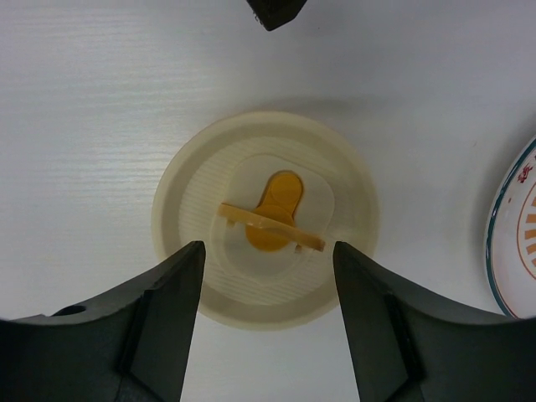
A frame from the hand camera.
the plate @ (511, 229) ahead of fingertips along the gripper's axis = 6.2cm
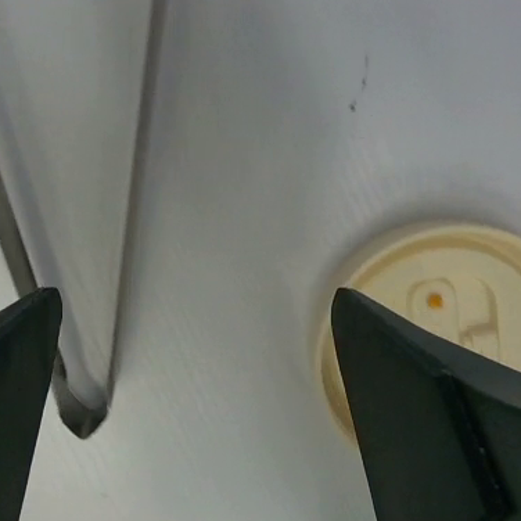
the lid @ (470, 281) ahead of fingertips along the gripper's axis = 5.6cm
